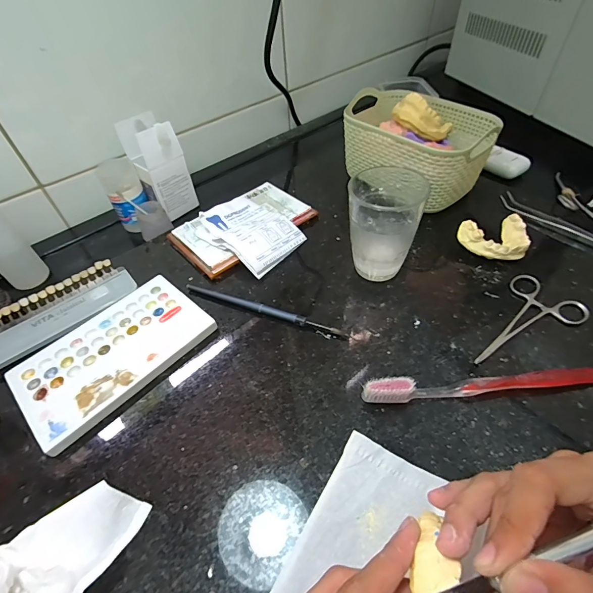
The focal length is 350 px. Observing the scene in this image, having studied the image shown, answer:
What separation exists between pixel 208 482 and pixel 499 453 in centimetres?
20.0

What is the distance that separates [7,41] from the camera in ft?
1.418

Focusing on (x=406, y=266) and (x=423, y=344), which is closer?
(x=423, y=344)

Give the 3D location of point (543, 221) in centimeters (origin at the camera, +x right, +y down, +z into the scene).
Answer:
(27.7, -8.4, 39.2)

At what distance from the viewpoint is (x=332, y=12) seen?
0.595 m

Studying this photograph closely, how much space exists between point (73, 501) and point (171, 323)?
15.1 cm

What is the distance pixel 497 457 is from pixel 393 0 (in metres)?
0.875

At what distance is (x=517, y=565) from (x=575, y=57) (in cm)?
61.8

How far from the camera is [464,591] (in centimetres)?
13.8

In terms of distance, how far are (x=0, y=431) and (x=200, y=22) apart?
1.774 ft

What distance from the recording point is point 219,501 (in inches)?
9.09

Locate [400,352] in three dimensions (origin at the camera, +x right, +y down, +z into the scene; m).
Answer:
(0.088, 0.048, 0.295)

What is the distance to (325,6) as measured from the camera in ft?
1.894

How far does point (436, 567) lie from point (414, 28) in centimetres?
93.8

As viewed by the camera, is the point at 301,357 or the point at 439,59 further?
the point at 439,59

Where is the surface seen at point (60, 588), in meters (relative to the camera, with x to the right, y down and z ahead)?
(-0.124, 0.154, 0.184)

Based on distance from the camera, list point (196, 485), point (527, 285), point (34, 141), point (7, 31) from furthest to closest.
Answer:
1. point (34, 141)
2. point (7, 31)
3. point (527, 285)
4. point (196, 485)

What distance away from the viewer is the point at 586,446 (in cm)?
23.9

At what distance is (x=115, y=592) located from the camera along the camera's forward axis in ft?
0.665

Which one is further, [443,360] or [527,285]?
[527,285]

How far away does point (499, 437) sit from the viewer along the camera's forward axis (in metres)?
0.246

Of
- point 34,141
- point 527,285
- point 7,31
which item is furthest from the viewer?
point 34,141

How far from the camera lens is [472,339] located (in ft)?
0.982
